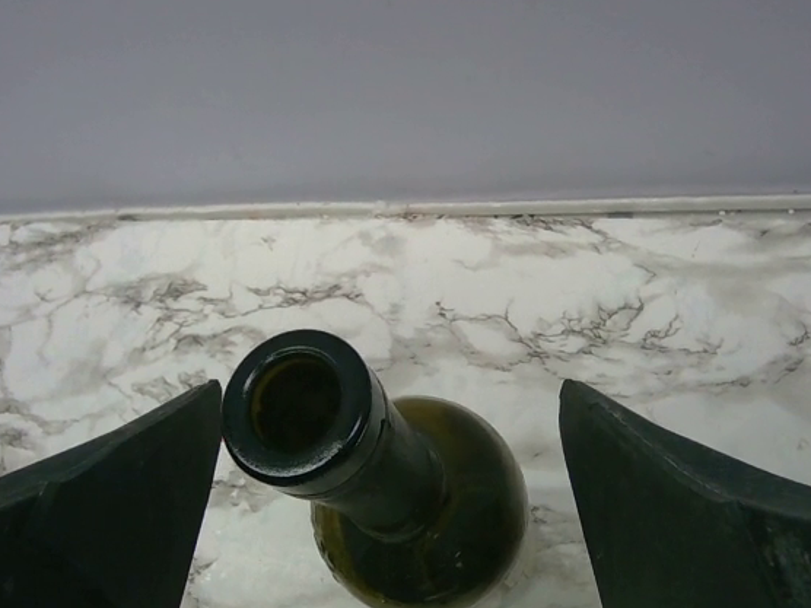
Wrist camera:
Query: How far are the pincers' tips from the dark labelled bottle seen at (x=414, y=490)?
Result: The gap between the jaw tips and the dark labelled bottle seen at (x=414, y=490) is about 24 mm.
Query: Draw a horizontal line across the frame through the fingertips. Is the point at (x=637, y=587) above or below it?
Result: The point at (x=637, y=587) appears below the fingertips in the frame.
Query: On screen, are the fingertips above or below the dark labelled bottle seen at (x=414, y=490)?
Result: In the picture, the fingertips are above the dark labelled bottle seen at (x=414, y=490).
